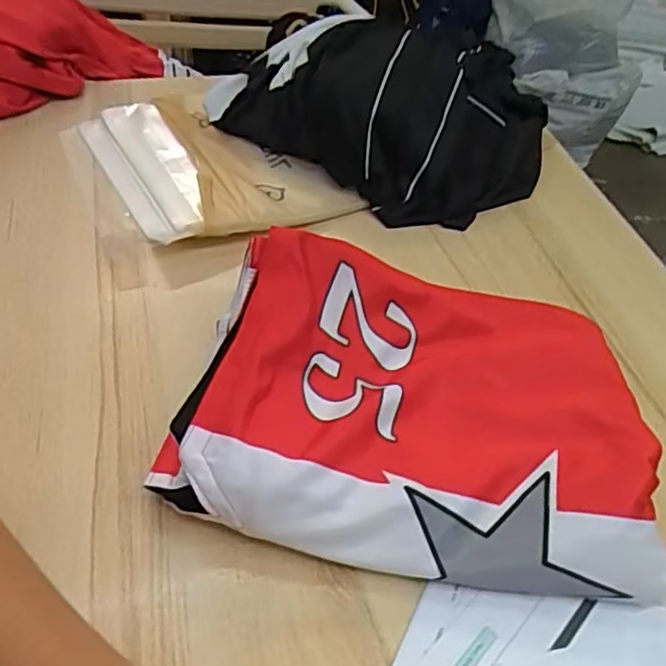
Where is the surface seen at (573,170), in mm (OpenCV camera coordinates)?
(244, -164, 635)

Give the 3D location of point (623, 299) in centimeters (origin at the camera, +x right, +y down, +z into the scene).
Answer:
(23.6, -2.7, 51.1)

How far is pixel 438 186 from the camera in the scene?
55.0cm

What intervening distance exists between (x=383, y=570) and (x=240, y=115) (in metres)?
0.445

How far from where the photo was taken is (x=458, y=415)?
372 mm

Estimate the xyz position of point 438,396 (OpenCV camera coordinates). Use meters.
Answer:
(0.063, 0.038, 0.378)

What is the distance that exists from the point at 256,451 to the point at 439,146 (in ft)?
1.114

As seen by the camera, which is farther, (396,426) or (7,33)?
(7,33)

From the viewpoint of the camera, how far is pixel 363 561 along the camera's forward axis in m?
0.334

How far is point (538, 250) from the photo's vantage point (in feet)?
1.802

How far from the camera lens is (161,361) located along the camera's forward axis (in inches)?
16.91

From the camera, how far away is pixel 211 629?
12.71 inches

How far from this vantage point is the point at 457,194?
1.824 ft

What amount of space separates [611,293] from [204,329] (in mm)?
326

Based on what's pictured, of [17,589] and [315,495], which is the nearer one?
[17,589]

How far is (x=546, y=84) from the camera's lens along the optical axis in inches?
69.40

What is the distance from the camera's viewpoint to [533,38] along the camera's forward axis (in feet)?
5.732

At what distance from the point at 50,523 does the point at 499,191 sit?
445mm

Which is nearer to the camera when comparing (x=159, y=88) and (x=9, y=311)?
(x=9, y=311)

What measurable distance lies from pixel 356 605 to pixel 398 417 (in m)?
0.101

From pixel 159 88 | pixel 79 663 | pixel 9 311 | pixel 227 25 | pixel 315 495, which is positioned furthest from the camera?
pixel 227 25

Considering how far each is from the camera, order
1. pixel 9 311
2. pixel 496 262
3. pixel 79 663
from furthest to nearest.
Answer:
pixel 496 262 → pixel 9 311 → pixel 79 663

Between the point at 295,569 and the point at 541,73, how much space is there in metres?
1.748
